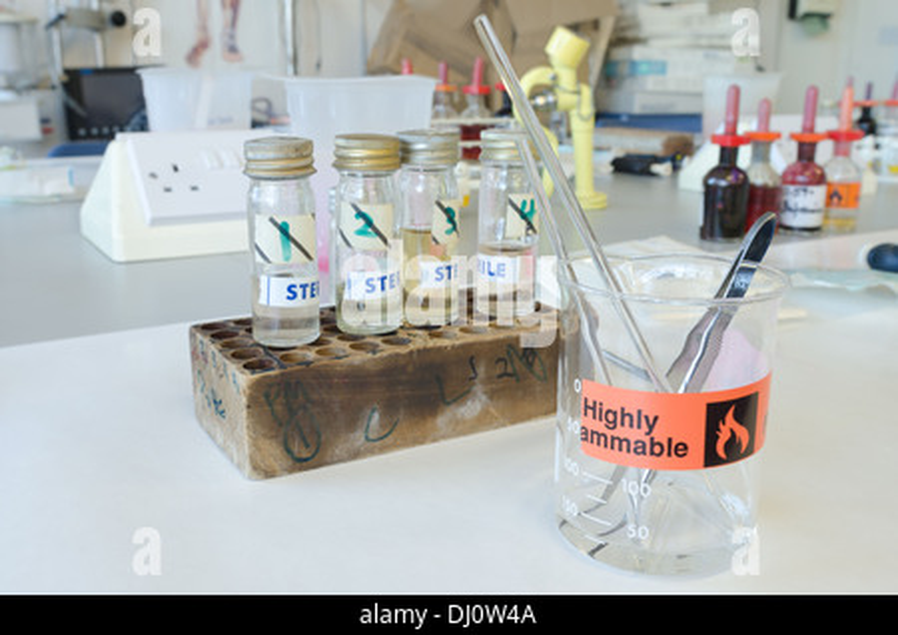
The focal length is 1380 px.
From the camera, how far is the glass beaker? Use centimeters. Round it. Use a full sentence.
The range from the camera to the glass beaker is 45cm.
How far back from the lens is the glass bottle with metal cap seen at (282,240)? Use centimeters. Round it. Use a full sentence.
The camera depth at the glass bottle with metal cap seen at (282,240) is 53cm.
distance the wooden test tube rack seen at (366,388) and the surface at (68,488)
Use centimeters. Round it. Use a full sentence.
The surface at (68,488) lies at a distance from the wooden test tube rack seen at (366,388) of about 12cm.
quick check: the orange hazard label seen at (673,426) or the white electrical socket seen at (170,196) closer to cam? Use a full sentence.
Of the orange hazard label seen at (673,426) and the white electrical socket seen at (170,196), the lower depth value goes to the orange hazard label.
